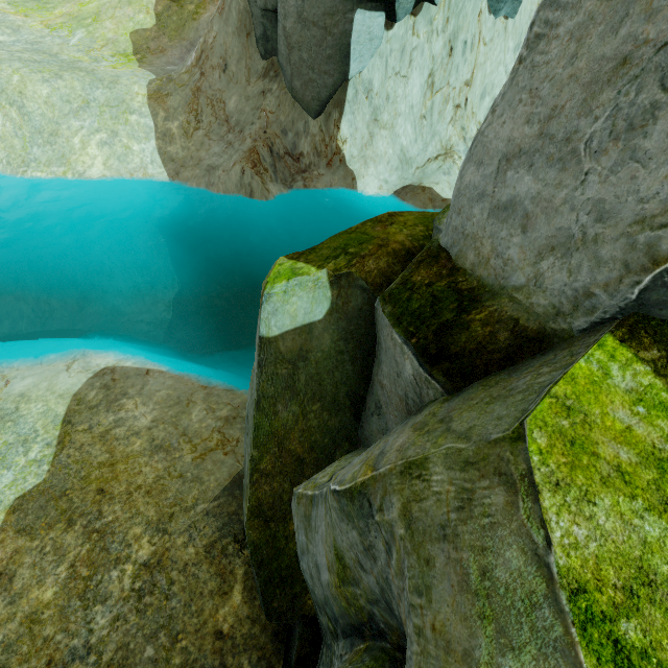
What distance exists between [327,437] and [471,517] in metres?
4.45

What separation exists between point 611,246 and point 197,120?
2262cm

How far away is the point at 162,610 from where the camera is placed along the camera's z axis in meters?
6.64

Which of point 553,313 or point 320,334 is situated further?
point 320,334

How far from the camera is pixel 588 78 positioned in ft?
9.53

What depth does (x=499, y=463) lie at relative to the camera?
6.75 feet

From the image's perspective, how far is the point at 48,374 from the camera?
10.1m

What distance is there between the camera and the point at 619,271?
2.50m

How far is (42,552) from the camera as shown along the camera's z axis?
23.3ft

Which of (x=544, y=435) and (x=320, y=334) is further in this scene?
(x=320, y=334)

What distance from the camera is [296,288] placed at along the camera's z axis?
592 centimetres

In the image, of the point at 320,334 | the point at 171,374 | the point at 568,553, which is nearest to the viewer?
the point at 568,553

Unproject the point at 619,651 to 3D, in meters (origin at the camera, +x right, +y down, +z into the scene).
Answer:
(1.24, 1.38, 1.45)

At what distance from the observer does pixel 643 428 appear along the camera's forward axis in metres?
2.02

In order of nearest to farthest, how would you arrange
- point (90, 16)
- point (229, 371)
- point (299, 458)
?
point (299, 458), point (229, 371), point (90, 16)

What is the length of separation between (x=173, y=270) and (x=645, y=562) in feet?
68.2

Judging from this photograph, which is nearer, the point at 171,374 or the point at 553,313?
the point at 553,313

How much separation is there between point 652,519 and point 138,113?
25.4 metres

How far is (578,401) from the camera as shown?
2.12 m

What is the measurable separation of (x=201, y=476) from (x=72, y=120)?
21.7 metres

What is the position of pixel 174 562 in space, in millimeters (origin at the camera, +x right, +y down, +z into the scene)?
(-3412, 4889, 7160)

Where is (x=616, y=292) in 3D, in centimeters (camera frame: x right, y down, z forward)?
(212, -31, 251)

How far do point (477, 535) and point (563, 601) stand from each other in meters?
0.46
